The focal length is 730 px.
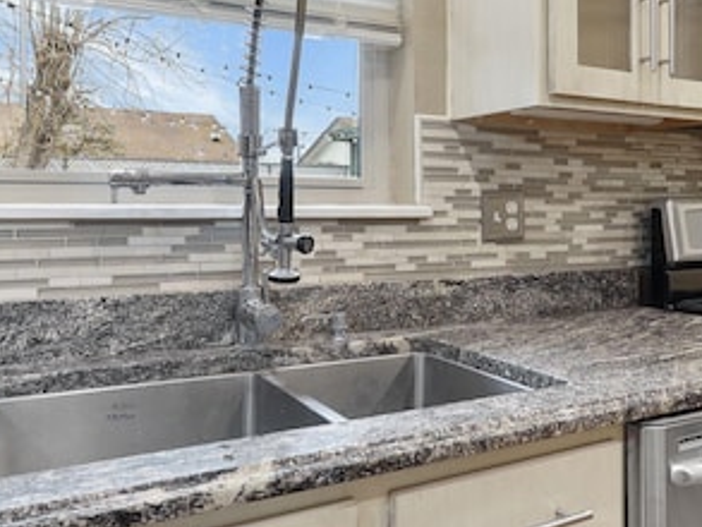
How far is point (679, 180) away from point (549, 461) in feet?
4.20

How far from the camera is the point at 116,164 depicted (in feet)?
4.74

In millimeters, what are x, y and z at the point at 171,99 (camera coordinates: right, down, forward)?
(-364, -340, 1486)

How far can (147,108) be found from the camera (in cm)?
147

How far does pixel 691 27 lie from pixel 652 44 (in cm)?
17

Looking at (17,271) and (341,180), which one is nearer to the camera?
(17,271)

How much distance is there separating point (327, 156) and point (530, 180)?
1.66 feet

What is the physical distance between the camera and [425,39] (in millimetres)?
1628

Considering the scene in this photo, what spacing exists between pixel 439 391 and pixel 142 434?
0.54 metres

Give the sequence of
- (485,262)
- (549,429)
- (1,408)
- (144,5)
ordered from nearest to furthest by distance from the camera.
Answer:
(549,429) < (1,408) < (144,5) < (485,262)

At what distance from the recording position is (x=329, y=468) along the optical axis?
2.74 feet

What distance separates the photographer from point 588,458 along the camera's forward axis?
1044mm

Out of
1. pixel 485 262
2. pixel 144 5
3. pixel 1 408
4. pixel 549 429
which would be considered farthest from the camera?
pixel 485 262

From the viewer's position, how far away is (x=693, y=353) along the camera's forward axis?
1317mm

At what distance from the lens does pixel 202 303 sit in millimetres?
1401

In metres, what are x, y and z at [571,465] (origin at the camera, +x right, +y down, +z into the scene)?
(0.31, 0.28, 1.03)

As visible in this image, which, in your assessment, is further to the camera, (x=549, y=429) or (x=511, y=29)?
(x=511, y=29)

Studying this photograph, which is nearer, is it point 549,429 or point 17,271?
point 549,429

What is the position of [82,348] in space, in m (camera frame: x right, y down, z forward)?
(-0.46, 0.14, 1.31)

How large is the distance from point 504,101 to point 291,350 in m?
0.67

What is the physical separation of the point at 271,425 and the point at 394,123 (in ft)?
2.46

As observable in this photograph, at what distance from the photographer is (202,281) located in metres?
1.41

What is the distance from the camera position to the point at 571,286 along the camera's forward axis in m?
1.79
